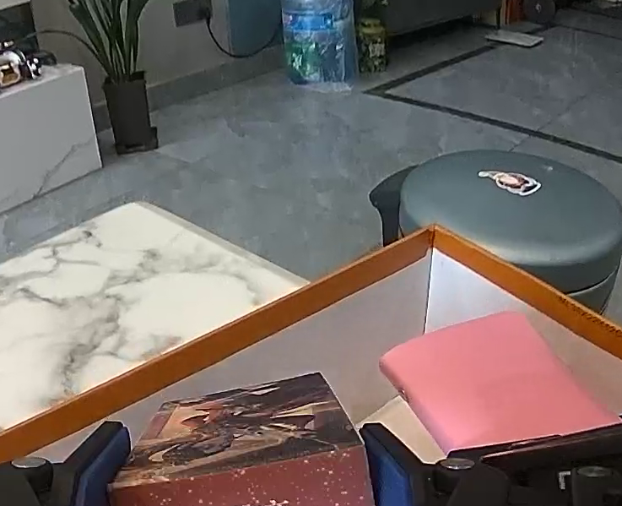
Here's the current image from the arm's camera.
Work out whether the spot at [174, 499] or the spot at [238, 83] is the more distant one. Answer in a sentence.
I'd go with the spot at [238, 83].
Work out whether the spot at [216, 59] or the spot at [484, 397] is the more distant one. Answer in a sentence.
I'd go with the spot at [216, 59].
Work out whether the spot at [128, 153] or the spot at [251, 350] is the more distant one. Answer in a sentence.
I'd go with the spot at [128, 153].
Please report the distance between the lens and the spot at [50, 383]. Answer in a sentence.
The depth is 39.4 cm.
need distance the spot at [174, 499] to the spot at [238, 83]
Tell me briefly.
About 232.9 cm apart.
